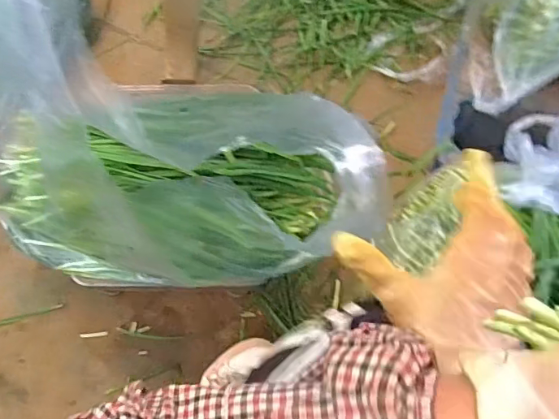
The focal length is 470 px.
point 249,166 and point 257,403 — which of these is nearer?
point 257,403

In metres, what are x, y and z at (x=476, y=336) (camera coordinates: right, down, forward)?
(0.108, 0.072, 0.295)

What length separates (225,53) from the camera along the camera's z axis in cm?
92.1

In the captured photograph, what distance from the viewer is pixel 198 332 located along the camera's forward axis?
756 millimetres

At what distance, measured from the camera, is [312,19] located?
0.96 m

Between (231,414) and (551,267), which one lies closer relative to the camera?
(231,414)

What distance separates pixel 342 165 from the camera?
366mm

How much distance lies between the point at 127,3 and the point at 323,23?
15.99 inches

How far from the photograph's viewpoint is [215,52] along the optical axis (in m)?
0.92

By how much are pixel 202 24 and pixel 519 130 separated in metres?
0.58

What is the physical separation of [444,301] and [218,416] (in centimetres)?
15.6

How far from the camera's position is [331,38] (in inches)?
37.07

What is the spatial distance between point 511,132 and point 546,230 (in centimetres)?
23.2

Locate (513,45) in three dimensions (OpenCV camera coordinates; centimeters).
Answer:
(29.7, -21.6, 68.1)

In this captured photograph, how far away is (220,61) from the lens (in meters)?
0.91

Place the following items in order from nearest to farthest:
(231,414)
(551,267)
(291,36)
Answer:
(231,414) < (551,267) < (291,36)

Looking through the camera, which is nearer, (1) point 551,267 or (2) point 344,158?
(2) point 344,158

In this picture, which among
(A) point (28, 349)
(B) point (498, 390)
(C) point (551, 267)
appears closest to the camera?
(B) point (498, 390)

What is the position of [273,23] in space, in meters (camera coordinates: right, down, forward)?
(-0.018, -0.372, 0.953)

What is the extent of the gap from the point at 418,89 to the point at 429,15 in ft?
0.56

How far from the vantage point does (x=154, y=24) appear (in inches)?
35.63

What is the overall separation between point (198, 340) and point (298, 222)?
29.1cm

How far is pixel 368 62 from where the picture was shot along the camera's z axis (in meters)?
0.94
